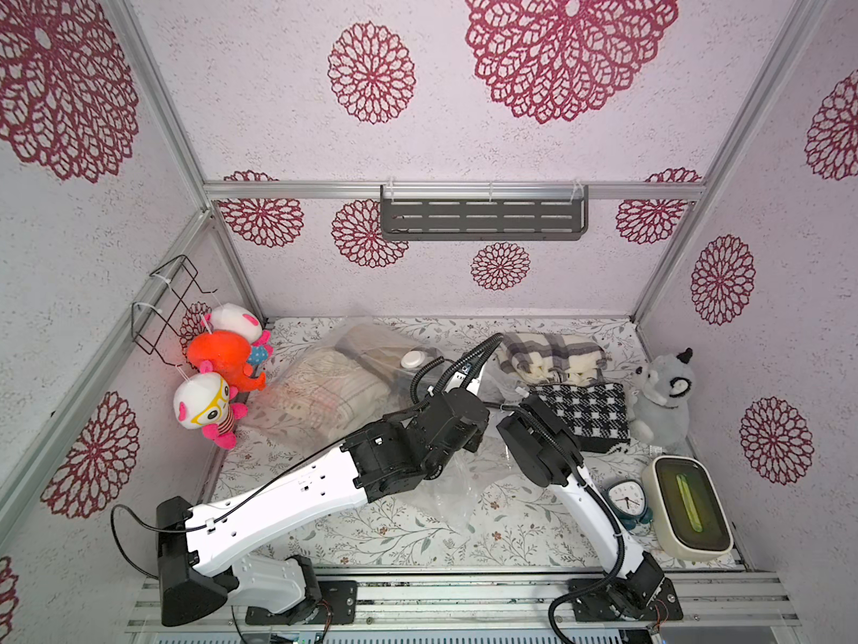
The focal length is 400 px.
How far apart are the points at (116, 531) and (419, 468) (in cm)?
34.9
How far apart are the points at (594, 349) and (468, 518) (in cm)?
54.8
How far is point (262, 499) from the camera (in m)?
0.426
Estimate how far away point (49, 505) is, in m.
0.588
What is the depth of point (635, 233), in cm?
106.3
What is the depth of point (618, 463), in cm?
93.5
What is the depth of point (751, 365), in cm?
85.5
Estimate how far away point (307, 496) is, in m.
0.431
